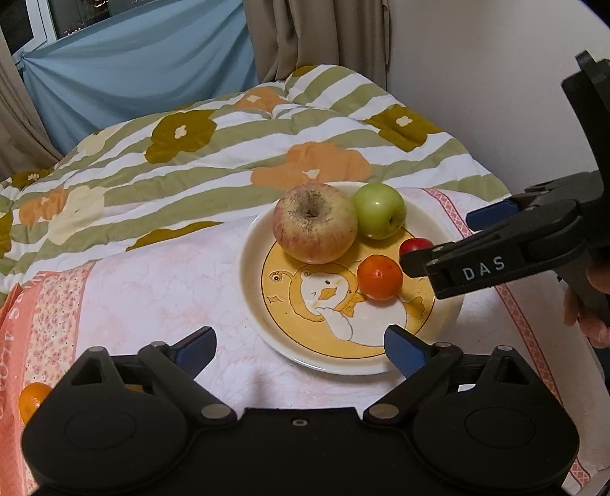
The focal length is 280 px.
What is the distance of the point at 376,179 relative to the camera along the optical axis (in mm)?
623

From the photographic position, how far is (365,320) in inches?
9.09

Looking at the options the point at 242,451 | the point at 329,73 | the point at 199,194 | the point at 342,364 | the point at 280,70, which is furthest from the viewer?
the point at 280,70

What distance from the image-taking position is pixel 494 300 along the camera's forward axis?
234 millimetres

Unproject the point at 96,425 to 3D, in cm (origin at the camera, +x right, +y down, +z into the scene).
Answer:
(-4.7, 3.7, 4.5)

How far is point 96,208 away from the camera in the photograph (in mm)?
639

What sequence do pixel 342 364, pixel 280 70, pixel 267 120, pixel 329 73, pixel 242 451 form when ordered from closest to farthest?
pixel 242 451
pixel 342 364
pixel 267 120
pixel 329 73
pixel 280 70

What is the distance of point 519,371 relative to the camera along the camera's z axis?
0.070 m

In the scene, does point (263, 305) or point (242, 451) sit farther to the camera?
point (263, 305)

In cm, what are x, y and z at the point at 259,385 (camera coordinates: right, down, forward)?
(-3.2, 9.5, 21.0)

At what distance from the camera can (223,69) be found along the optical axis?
111.1 cm

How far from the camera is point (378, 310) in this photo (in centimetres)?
23.5

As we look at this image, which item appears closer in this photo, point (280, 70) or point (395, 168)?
point (395, 168)

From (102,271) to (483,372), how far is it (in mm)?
378

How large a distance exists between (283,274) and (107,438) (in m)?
0.225

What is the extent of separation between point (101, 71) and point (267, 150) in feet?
3.520

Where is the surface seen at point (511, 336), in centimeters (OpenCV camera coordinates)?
(20.0, 6.8, 21.0)

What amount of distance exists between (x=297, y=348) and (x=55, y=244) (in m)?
0.829

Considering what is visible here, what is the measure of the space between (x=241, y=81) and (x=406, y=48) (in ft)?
2.636

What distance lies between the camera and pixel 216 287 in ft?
0.877

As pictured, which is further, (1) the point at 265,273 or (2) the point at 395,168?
(2) the point at 395,168

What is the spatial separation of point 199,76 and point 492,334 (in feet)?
4.818

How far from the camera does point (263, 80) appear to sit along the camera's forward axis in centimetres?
107.1
